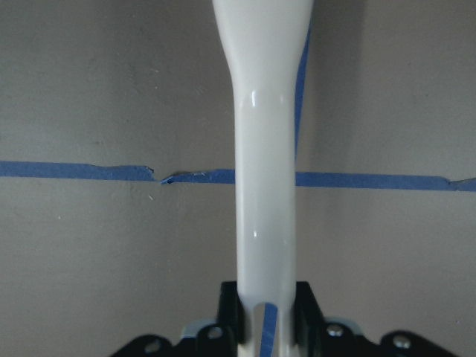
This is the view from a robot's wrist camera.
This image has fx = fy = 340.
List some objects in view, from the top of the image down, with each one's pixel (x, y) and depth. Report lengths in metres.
blue tape: [299, 94], 0.200 m
blue tape: [7, 168], 0.209 m
blue tape: [220, 175], 0.216 m
blue tape: [268, 330], 0.249 m

